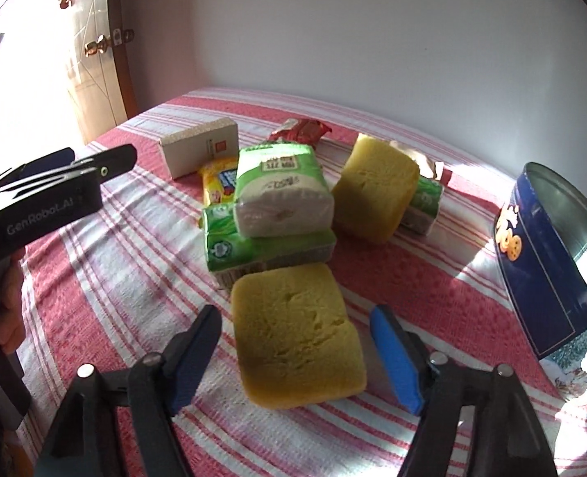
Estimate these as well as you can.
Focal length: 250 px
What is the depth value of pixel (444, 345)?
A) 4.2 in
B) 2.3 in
A
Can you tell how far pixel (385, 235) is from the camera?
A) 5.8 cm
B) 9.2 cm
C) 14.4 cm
C
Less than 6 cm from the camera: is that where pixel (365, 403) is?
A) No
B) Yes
A
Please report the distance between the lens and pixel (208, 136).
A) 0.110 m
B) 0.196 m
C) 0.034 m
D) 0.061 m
B
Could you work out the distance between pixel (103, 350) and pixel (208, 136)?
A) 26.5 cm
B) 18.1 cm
B
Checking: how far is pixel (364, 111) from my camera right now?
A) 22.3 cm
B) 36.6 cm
B
